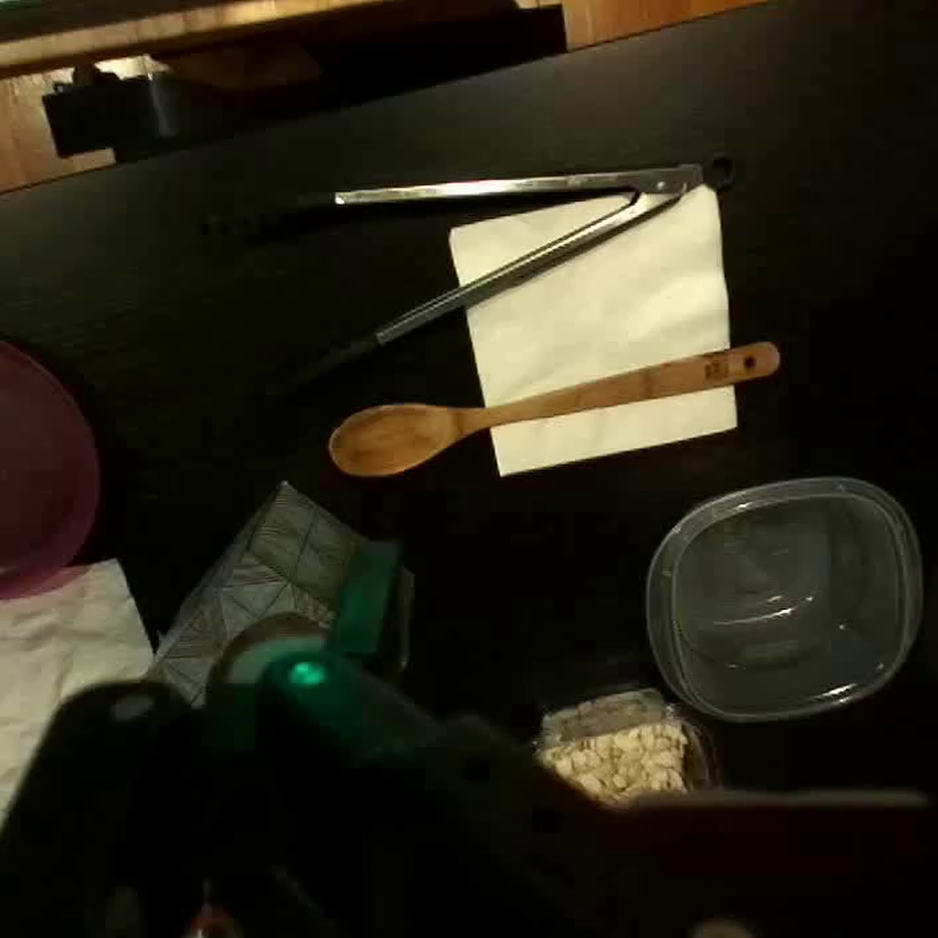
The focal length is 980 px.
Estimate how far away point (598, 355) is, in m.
0.648
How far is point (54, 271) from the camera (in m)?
0.615
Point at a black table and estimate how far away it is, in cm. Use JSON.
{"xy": [881, 199], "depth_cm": 62.5}
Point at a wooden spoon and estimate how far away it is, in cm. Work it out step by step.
Position in the image: (549, 402)
Opposite edges: (328, 450), (768, 376)
Size in the image = √((768 - 328)² + (450 - 376)²) = 446 px
Real size ≈ 29.7 cm
Depth = focal length × real size / size in the image = 980 × 29.7 / 446 = 65.3 cm
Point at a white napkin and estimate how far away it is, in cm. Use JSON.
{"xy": [603, 300], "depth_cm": 63.6}
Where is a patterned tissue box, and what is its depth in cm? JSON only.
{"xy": [282, 562], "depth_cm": 55.9}
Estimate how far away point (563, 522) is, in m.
0.683
